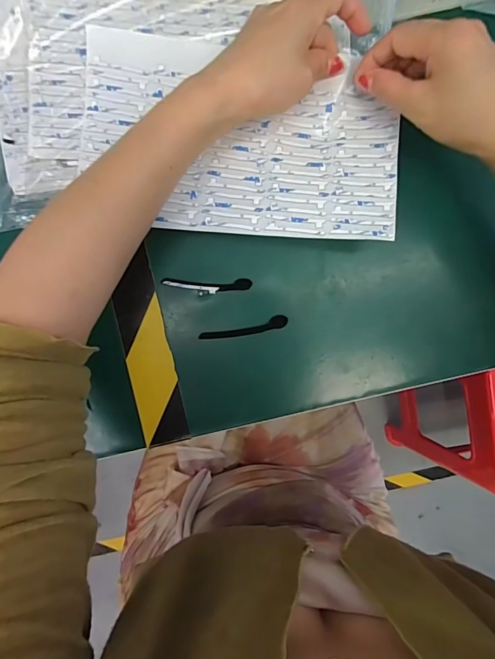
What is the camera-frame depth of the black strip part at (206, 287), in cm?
33.2
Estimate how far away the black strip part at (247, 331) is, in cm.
33.7
